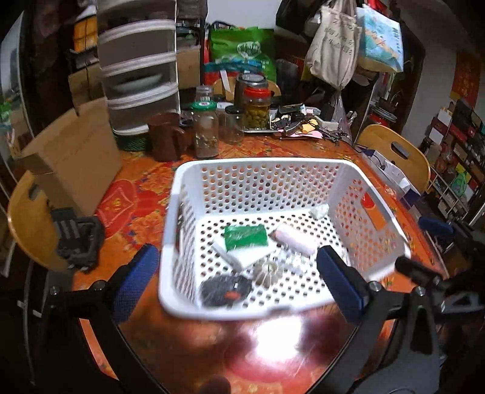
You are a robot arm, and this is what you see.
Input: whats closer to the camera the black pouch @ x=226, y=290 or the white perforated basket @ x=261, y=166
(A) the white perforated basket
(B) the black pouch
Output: B
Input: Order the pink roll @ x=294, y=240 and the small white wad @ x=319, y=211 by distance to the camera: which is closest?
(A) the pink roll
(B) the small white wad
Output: A
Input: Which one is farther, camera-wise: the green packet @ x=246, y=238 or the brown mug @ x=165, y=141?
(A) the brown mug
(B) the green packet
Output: A
